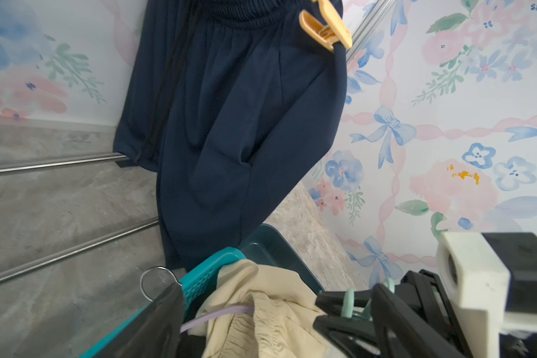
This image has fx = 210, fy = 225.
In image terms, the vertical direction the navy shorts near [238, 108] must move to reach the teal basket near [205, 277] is down.
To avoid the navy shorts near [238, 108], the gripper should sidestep right.
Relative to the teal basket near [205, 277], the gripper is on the right.
